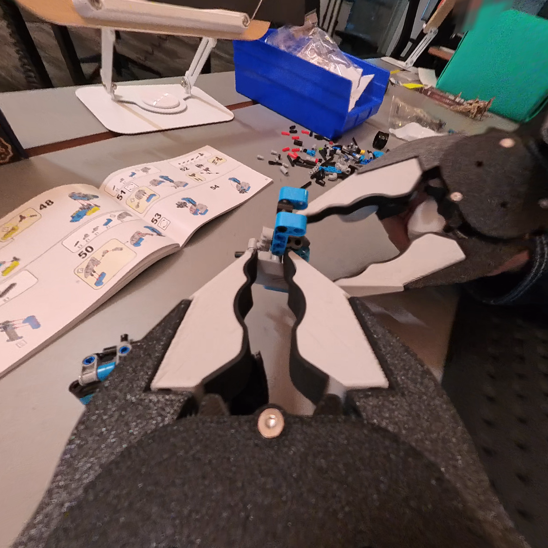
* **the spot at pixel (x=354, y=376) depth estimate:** 65 millimeters
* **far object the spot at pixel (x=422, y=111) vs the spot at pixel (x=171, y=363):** the spot at pixel (x=422, y=111)
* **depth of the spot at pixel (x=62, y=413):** 146 millimeters
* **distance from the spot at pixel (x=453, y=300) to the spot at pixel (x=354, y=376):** 285 millimeters
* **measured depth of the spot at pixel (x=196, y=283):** 219 millimeters
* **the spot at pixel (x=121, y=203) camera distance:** 255 millimeters
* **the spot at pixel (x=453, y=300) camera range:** 275 millimeters
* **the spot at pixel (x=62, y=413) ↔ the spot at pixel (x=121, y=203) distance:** 202 millimeters
